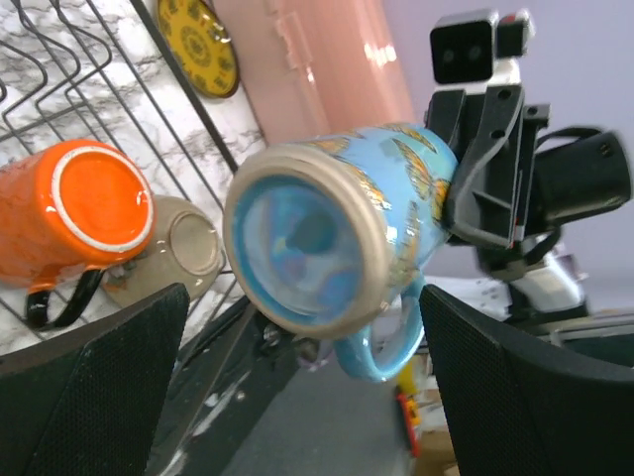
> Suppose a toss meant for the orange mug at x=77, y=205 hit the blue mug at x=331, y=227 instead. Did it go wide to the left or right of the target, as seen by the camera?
right
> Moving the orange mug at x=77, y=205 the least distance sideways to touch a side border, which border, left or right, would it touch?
left
